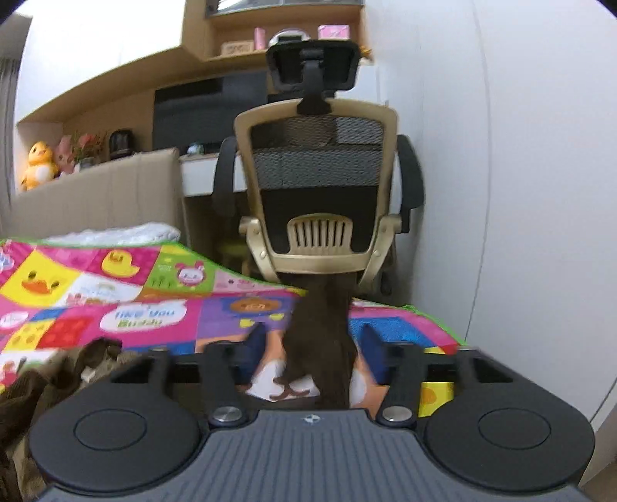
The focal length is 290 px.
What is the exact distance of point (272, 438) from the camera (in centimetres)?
4.8

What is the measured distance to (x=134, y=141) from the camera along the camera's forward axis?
4.759 feet

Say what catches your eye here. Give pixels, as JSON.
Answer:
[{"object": "garment", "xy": [322, 340]}]

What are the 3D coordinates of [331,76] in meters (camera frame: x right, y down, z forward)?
(0.051, -0.494, 0.653)

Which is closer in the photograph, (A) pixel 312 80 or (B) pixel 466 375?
(B) pixel 466 375

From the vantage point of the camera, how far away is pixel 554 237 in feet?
0.929

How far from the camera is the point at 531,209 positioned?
329 mm

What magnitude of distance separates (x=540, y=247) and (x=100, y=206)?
154.8 cm

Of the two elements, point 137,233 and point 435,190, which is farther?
point 137,233

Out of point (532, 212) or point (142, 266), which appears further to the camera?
point (142, 266)

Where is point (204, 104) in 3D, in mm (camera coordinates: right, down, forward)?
(-598, -863, 1335)

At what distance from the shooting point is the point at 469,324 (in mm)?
546

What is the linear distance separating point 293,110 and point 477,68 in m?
0.453

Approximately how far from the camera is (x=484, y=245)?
48.2cm

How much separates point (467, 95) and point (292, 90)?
445 millimetres

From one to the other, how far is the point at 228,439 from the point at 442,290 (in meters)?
0.737

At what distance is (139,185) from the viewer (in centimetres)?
106.6

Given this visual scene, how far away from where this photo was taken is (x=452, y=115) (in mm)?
535
